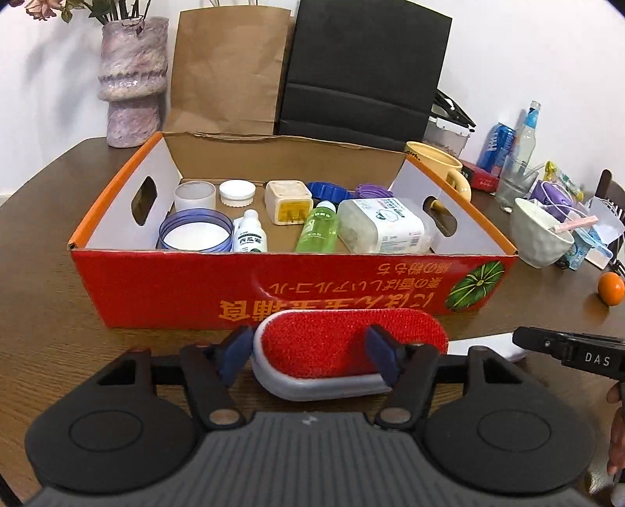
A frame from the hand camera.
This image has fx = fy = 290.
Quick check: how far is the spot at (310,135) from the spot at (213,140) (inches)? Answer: Straight line: 8 inches.
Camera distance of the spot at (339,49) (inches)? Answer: 14 inches, roughly.
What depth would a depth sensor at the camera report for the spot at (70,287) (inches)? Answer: Roughly 7 inches.
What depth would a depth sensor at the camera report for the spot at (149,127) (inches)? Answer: It's 17 inches away.
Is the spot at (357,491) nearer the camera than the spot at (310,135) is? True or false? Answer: True.
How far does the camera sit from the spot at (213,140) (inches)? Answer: The spot at (213,140) sits about 12 inches away.
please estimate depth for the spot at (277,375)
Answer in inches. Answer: Roughly 6 inches.
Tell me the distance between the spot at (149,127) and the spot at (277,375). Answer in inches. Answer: Best guess: 19 inches.
